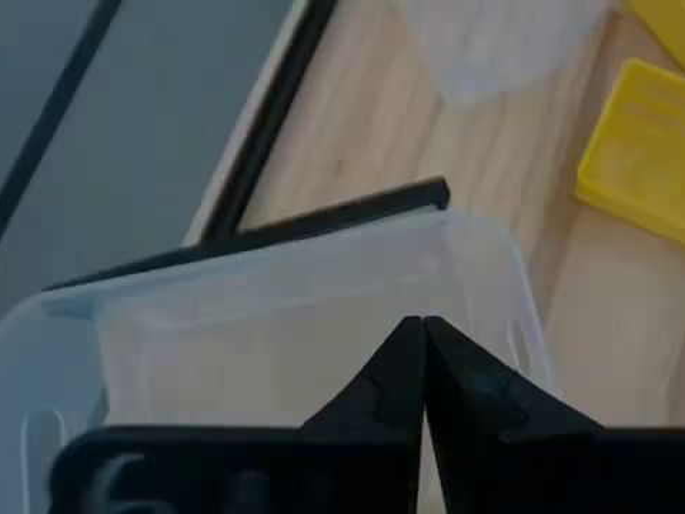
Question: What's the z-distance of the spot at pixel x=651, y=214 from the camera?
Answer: around 32.1 centimeters

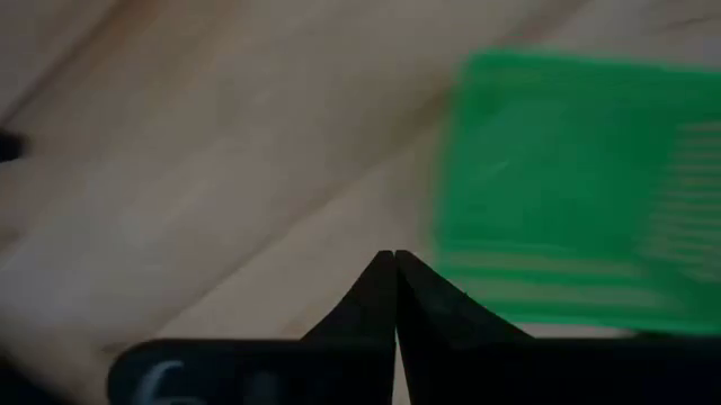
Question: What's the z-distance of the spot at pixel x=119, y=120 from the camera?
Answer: around 18.9 centimeters

